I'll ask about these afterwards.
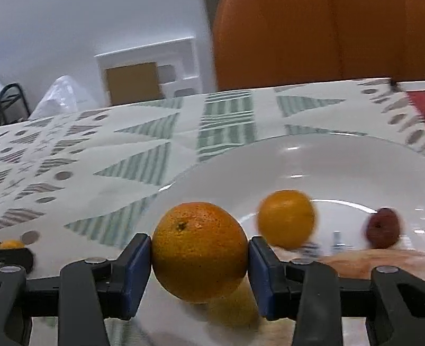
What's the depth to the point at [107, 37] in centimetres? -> 167.3cm.
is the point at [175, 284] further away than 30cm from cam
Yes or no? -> No.
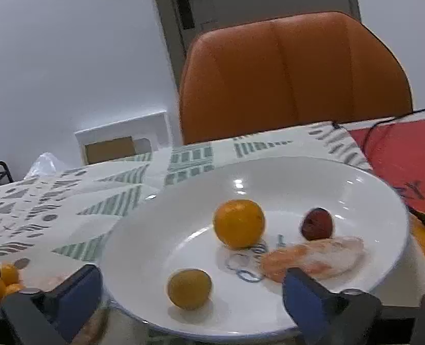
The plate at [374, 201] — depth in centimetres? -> 25.4cm.
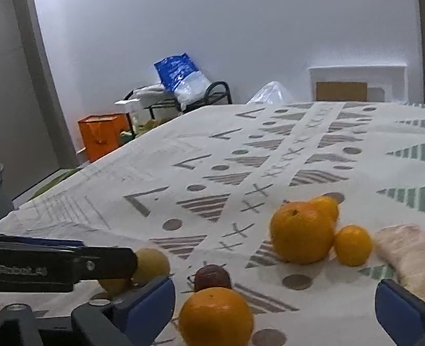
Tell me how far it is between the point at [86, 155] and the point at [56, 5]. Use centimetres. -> 117.8cm.
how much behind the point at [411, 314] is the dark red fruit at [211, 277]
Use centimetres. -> 12.9cm.
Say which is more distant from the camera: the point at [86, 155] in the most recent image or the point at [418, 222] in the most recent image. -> The point at [86, 155] in the most recent image.
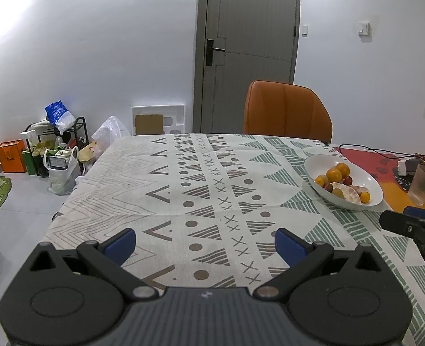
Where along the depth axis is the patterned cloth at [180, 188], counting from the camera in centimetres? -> 38.2cm.
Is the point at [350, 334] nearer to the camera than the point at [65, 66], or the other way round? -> The point at [350, 334].
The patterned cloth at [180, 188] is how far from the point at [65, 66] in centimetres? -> 185.4cm.
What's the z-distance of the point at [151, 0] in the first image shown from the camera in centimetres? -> 156.7cm.
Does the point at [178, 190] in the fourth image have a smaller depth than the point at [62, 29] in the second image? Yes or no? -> Yes.
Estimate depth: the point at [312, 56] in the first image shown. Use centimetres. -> 68.8cm.
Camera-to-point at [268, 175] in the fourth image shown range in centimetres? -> 44.9cm.
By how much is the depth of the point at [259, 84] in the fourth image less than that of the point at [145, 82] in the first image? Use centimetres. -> 85.8cm.
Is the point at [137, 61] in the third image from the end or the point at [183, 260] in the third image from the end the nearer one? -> The point at [183, 260] in the third image from the end.
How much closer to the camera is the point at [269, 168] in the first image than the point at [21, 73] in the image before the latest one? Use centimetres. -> 222.3cm.
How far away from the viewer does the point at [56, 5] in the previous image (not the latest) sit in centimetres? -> 249.5cm.
